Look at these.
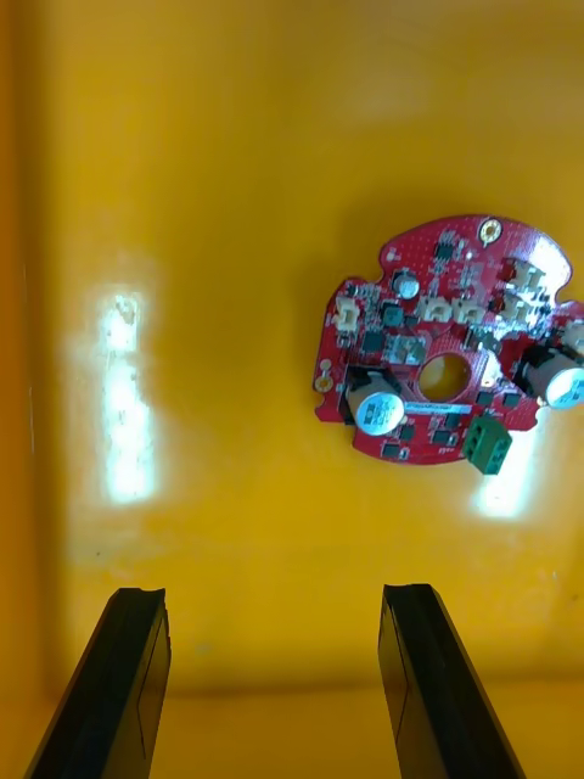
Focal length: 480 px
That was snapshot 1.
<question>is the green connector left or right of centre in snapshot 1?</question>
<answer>right</answer>
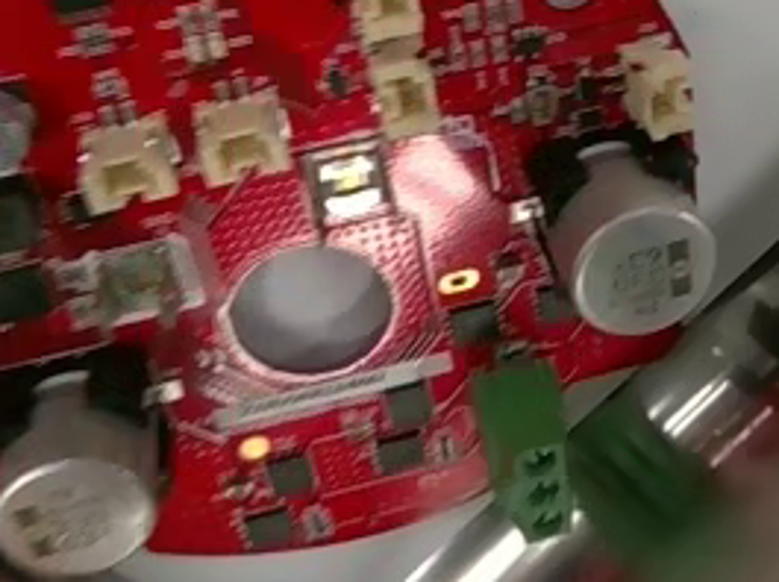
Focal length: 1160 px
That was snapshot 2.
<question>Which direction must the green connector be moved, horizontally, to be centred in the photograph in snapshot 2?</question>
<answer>left</answer>
